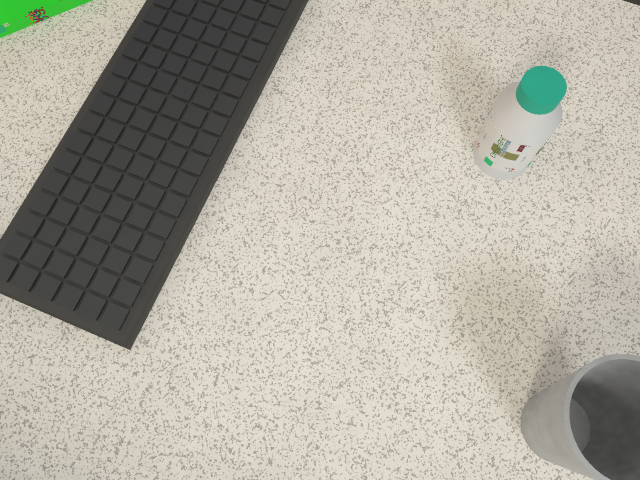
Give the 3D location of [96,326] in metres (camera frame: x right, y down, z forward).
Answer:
(-0.164, 0.063, 0.443)

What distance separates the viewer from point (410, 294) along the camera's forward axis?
1.519 ft

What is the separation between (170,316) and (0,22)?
0.31m

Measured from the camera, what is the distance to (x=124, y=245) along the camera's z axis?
1.506 ft

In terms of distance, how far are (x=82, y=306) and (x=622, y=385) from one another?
371 mm

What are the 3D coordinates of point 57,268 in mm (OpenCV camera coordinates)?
(-197, 21, 454)

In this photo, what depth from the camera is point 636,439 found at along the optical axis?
1.221 feet

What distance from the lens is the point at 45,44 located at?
53.6cm

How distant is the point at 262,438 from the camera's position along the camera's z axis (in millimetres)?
431

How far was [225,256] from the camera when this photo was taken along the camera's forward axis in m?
0.47

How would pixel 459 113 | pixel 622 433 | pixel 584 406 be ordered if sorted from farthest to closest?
pixel 459 113 > pixel 584 406 > pixel 622 433

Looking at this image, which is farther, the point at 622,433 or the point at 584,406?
the point at 584,406

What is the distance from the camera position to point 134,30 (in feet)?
1.72

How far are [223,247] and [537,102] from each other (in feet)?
0.83

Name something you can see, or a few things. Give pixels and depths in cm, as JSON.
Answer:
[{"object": "bottle", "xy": [520, 123], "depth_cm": 42.0}, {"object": "cup", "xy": [592, 420], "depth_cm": 42.5}]

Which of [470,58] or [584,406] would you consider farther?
[470,58]

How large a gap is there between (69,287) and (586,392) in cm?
37.6

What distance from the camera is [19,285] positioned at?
0.45 metres
